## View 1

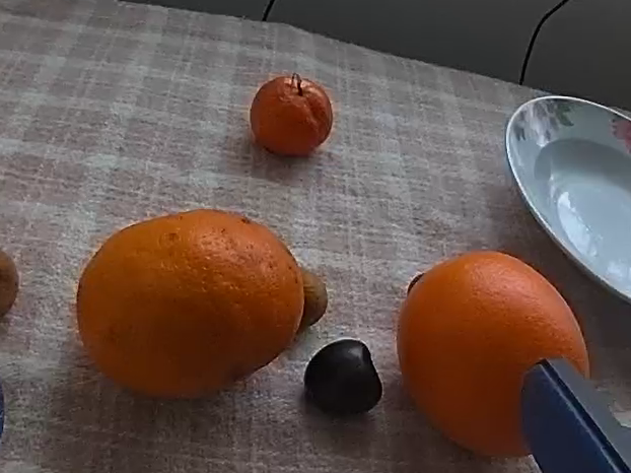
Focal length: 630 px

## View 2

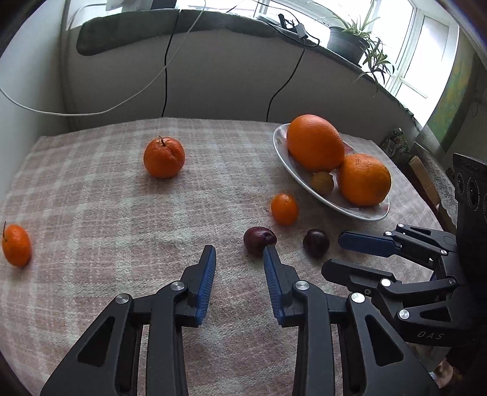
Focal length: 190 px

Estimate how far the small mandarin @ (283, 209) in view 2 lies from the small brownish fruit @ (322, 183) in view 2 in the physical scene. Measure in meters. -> 0.062
